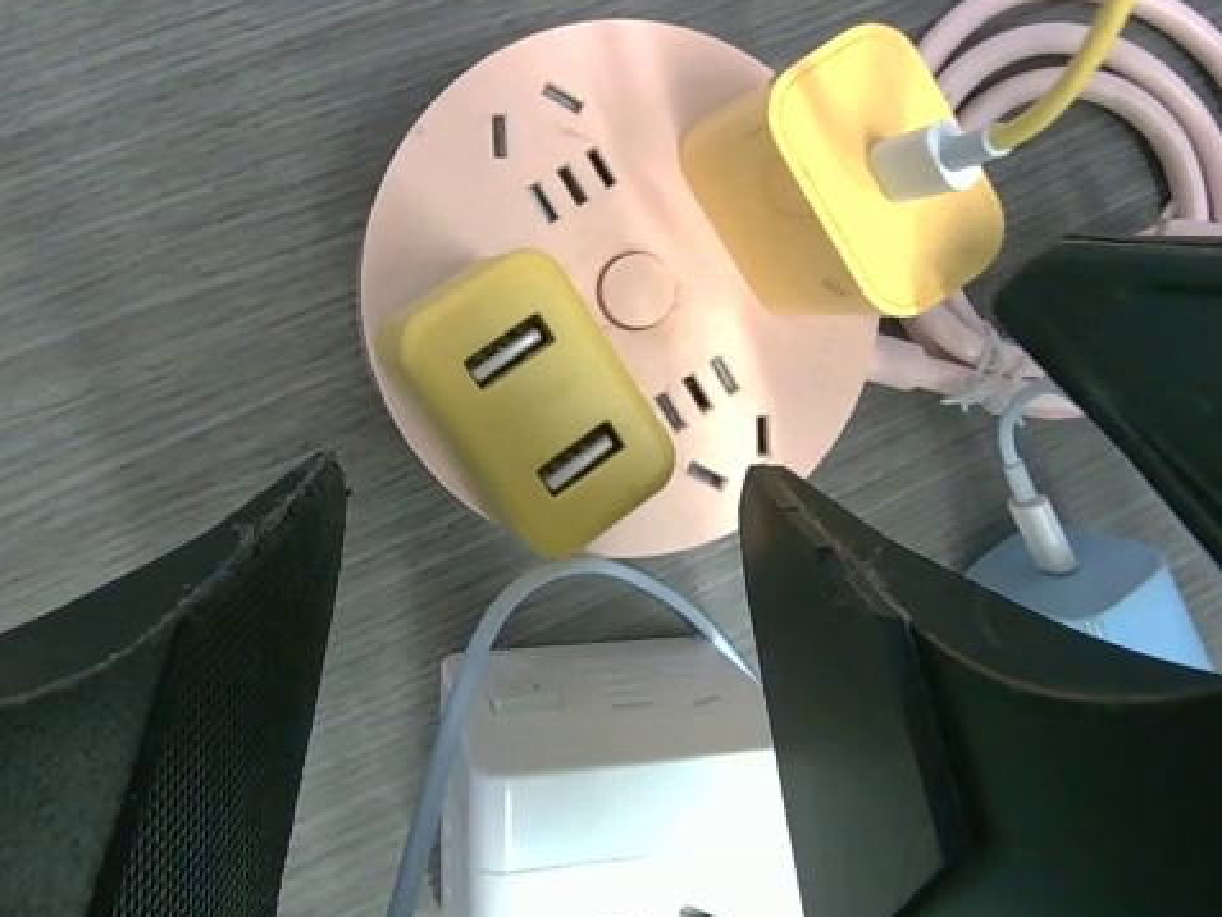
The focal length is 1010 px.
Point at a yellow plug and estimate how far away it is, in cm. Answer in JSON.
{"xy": [505, 357], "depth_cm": 15.0}
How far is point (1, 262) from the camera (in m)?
0.189
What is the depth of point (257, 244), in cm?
19.8
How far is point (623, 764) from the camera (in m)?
0.156
